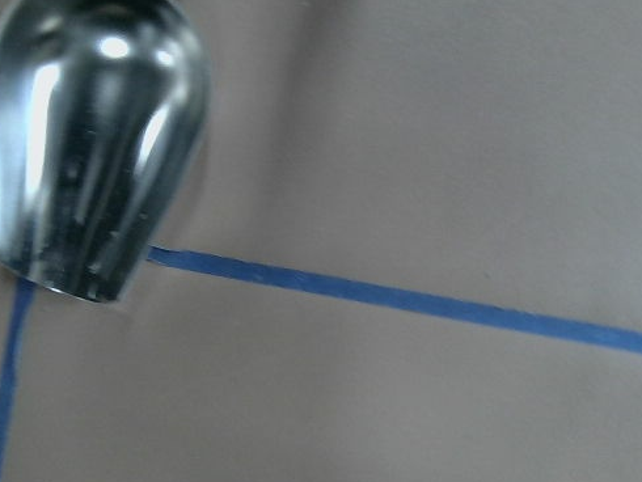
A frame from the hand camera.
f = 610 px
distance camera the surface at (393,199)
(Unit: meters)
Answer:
0.293 m
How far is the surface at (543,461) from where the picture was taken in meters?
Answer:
0.290 m
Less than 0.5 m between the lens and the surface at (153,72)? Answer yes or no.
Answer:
yes
